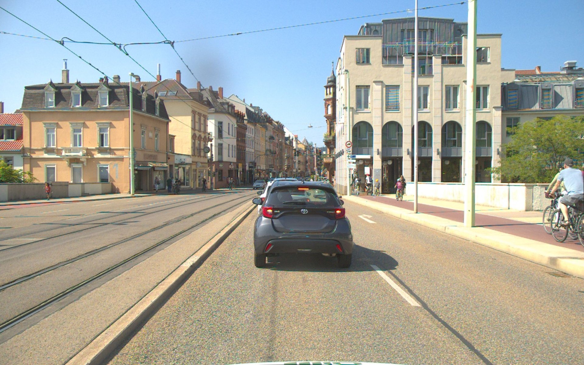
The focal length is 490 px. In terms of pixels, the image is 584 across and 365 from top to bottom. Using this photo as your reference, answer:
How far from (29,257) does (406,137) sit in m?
41.5

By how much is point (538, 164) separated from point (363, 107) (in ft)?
65.5

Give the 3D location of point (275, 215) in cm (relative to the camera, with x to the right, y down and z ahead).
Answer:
(-36, 57, 831)

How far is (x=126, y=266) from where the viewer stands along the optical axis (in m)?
8.29

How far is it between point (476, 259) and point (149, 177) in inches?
1938

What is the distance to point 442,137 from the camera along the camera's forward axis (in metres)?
47.6

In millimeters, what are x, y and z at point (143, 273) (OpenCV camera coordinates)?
(-2397, 1396, 7664)

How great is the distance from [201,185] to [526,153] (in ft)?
156

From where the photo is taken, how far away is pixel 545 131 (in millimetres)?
39418

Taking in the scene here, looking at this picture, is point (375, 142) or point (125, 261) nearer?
point (125, 261)

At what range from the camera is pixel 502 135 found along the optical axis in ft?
158

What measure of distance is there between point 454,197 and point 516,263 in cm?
1992

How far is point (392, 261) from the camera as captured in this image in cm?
958

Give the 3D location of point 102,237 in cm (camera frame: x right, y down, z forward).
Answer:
(-490, 139, 1242)

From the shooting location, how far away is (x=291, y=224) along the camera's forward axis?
27.4 ft

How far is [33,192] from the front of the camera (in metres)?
35.9

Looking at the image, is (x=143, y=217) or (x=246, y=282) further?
(x=143, y=217)

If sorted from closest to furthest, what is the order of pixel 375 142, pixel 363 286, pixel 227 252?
pixel 363 286, pixel 227 252, pixel 375 142

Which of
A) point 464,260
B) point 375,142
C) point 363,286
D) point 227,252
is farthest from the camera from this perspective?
point 375,142

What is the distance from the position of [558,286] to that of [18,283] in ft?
26.1

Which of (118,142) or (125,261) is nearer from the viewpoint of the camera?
(125,261)

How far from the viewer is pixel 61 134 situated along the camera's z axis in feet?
164

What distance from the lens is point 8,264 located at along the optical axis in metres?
8.45
